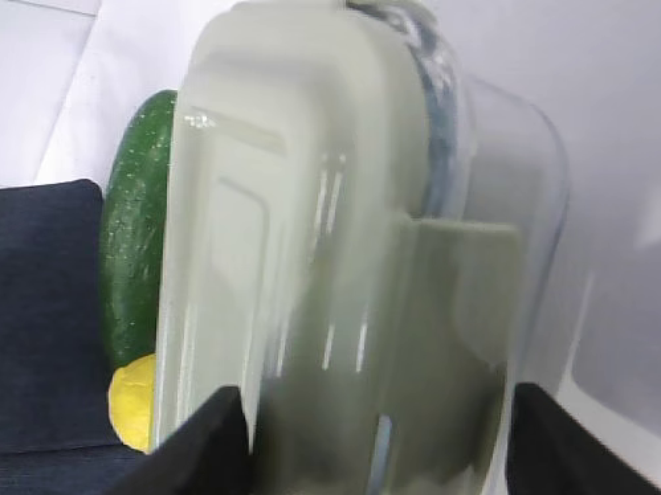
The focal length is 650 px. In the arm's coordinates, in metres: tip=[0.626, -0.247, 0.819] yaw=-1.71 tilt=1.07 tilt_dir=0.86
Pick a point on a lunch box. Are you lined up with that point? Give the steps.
Lunch box: pixel (339, 331)
Spot straight below the gripper: (375, 429)
Gap right in the image ≈ 0.020 m (as if seen from straight overhead; perspective puts the point's pixel left of the landing spot)
Gap up in the image ≈ 0.018 m
Image right, in the arm's axes = (cos(yaw), sin(yaw)) = (cos(-1.71), sin(-1.71)) = (-0.139, -0.990)
Image up, in the arm's axes = (-sin(yaw), cos(yaw)) = (0.990, -0.139)
Move = gap right × image right + gap up × image up = 0.020 × (-0.139, -0.990) + 0.018 × (0.990, -0.139) = (0.015, -0.022) m
Target = tip + move = (0.626, -0.247) + (0.015, -0.022) = (0.641, -0.269) m
Length of the move = √(0.015² + (-0.022)²) = 0.027 m
Lined up (within 0.02 m)? 0.027 ≥ 0.02, so no
